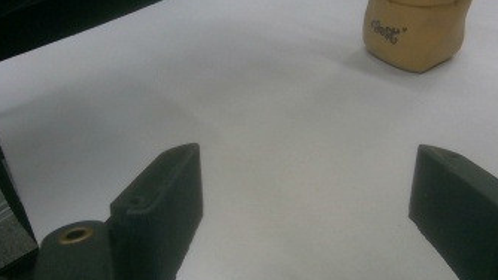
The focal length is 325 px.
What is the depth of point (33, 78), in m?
0.36
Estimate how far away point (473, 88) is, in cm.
25.4
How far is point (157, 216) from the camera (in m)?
0.07
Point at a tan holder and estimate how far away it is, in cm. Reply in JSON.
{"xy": [418, 26], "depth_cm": 24.8}
